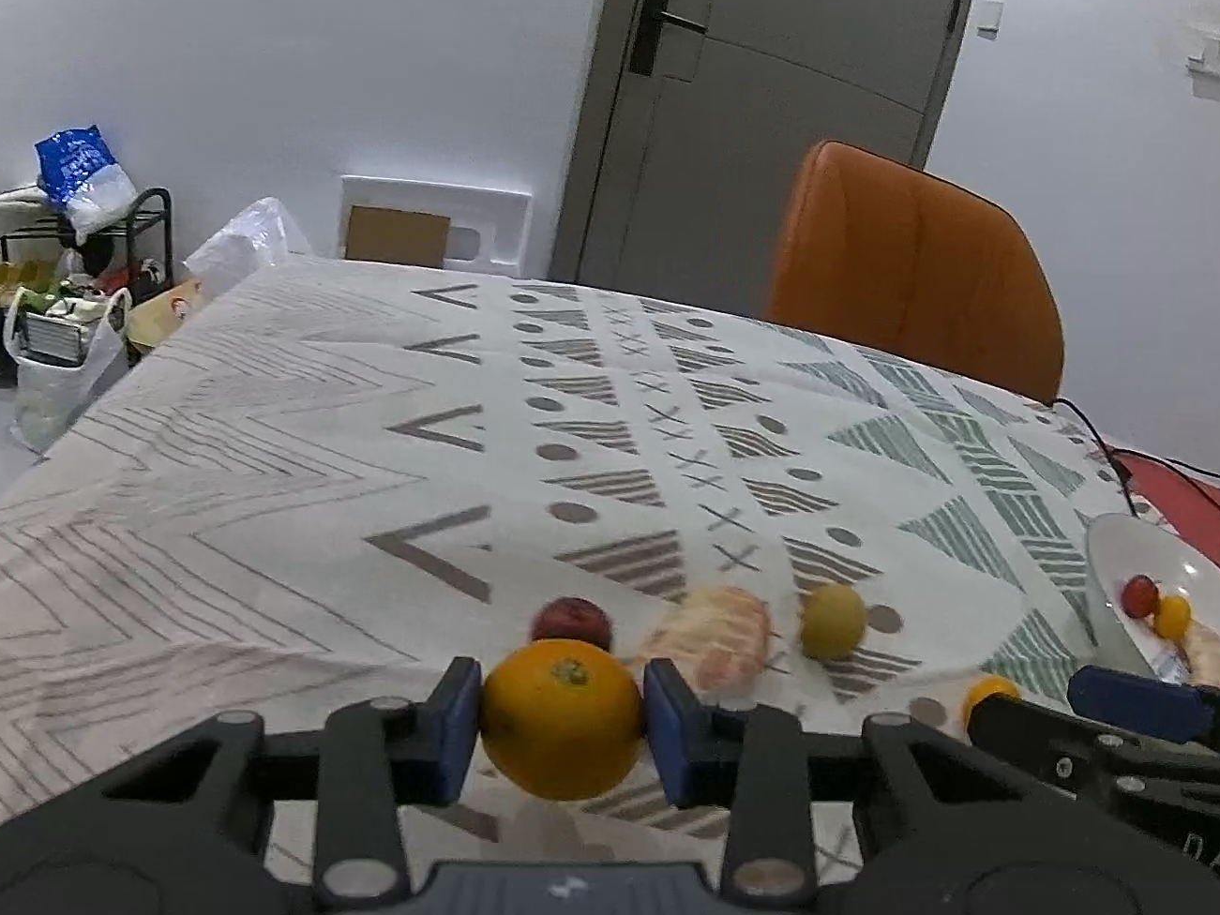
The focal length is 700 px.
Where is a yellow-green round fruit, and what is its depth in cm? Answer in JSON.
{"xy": [834, 620], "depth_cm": 22.8}
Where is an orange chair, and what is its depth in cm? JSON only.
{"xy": [915, 267], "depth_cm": 75.2}
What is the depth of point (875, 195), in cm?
69.5
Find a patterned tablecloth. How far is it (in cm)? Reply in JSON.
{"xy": [245, 483], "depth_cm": 24.7}
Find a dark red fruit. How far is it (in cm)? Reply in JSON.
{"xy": [570, 620], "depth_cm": 20.6}
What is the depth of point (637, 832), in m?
0.171
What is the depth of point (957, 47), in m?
1.268
